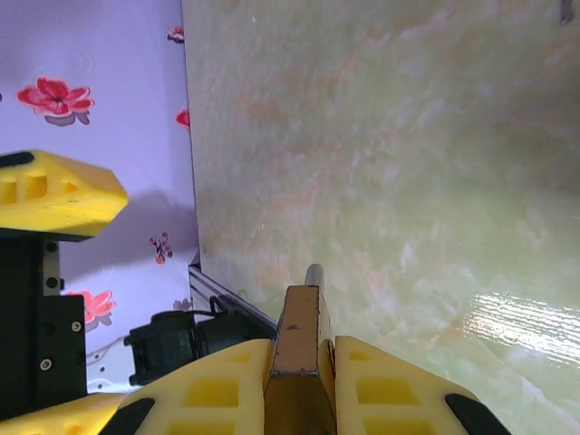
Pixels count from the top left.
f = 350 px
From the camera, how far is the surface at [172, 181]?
76.6 centimetres
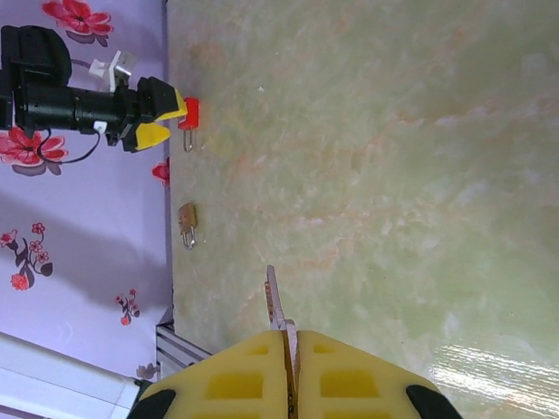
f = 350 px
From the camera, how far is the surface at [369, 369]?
7.0 centimetres
